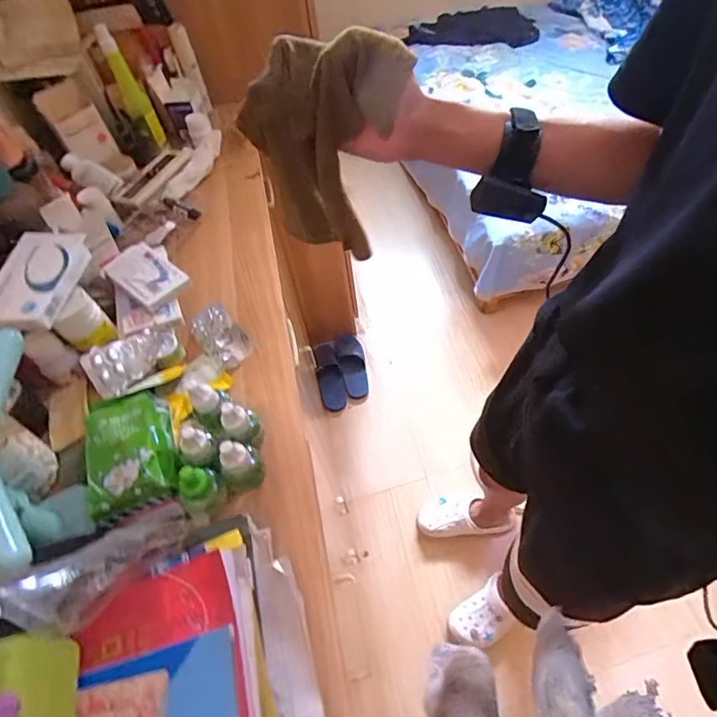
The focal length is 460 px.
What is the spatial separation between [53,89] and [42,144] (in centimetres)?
8.8

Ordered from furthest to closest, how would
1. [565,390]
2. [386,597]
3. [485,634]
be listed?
[386,597] > [485,634] > [565,390]

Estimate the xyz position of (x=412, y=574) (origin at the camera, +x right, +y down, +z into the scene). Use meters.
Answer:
(0.168, 0.622, 1.413)

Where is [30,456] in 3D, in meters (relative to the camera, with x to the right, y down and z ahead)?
(-0.345, 0.100, 0.544)

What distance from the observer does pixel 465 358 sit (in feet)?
5.83

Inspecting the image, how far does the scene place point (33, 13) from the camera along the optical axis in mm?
778

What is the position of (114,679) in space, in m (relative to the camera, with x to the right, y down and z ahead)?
(-0.182, 0.241, 0.400)

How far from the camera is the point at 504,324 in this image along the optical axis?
180.9 cm

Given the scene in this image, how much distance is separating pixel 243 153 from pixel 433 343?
3.673 ft

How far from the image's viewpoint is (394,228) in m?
2.18

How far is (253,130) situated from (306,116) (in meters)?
0.06

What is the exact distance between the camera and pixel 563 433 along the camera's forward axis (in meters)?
0.49

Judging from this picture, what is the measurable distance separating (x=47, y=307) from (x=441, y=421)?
1.35 meters

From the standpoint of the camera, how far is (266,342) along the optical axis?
832 millimetres

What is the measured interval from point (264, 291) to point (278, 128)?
0.44 meters

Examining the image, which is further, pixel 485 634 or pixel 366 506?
pixel 366 506

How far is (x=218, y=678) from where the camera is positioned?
1.269 ft

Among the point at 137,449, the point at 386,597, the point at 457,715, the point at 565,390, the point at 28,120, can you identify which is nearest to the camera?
the point at 457,715

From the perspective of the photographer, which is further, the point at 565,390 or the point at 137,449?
the point at 137,449

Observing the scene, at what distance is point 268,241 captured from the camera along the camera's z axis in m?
0.89

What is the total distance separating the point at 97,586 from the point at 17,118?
28.91 inches

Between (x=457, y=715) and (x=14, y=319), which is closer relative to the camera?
(x=457, y=715)

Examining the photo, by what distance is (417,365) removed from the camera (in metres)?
1.76
